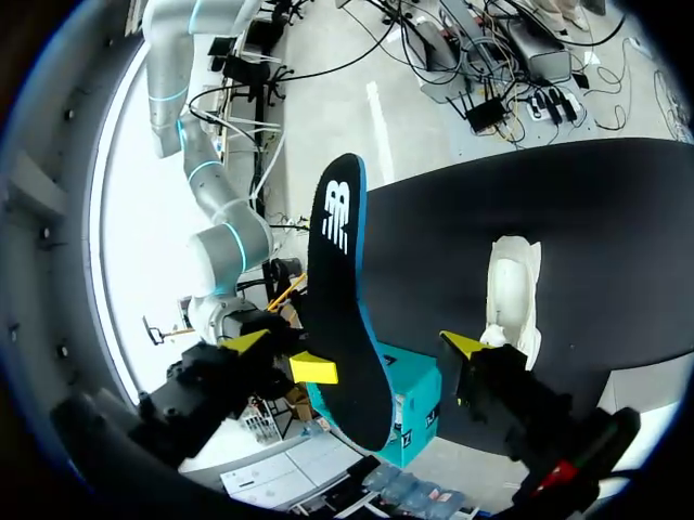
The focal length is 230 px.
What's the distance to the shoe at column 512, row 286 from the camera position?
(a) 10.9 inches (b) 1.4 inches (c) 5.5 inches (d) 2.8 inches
(a)

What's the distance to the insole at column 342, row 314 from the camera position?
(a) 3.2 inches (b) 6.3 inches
(b)

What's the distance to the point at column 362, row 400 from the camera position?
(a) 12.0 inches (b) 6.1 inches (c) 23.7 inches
(b)

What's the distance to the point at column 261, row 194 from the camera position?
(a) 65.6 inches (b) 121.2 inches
(b)

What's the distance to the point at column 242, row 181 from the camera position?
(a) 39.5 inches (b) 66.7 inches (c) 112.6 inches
(c)

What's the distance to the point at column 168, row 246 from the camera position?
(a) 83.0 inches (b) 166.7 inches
(a)

